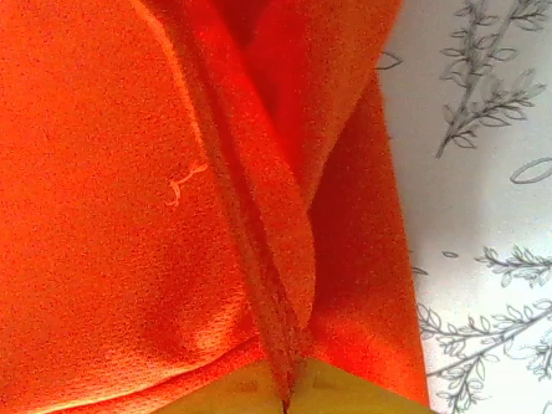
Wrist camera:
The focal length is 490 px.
pixel [547, 362] observed depth - 4.8 inches.
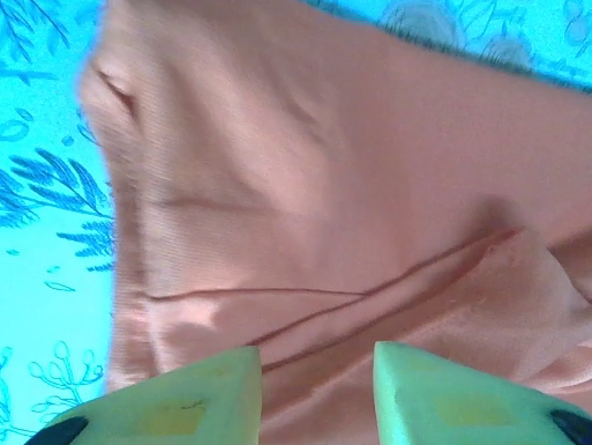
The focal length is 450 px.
pixel [425, 72] observed depth - 6.7 inches.
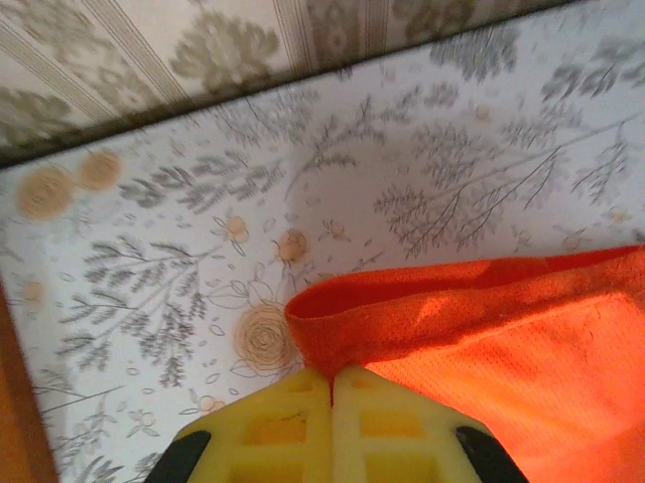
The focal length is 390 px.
pixel [521, 461] observed depth - 7.9 inches.
